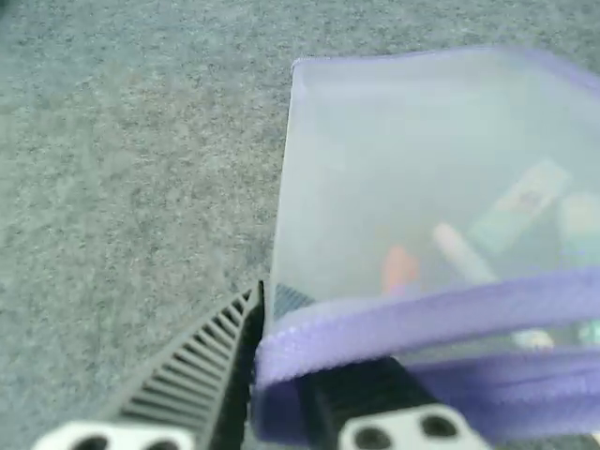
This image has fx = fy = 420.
How far off is the point at (56,184) from whoever took this picture?
9.5 inches.
The point at (60,198) is how far from the camera?
Maybe 9.3 inches.
Is the point at (451,23) located more distant from the camera compared to the point at (364,116)? (yes/no)
Yes
Can you tell if the point at (306,97) is more than 24 inches away from the camera? (yes/no)
No
depth from camera for the point at (543,135)
Its depth is about 8.6 inches.
